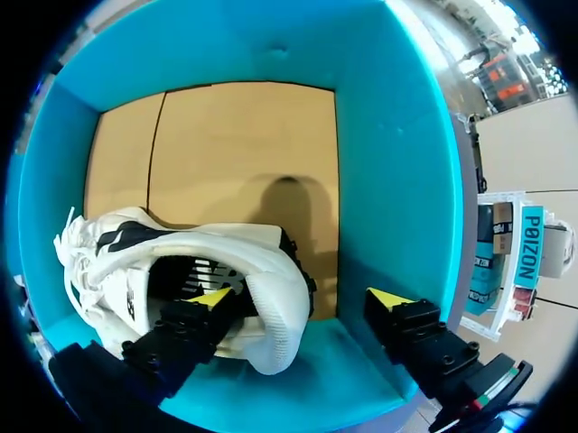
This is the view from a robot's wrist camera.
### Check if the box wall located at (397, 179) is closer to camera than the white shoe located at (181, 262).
Yes.

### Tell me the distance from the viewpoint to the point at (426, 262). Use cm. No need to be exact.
8 cm.

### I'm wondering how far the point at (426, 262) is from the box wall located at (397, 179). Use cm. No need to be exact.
5 cm.

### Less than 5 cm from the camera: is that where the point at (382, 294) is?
No.

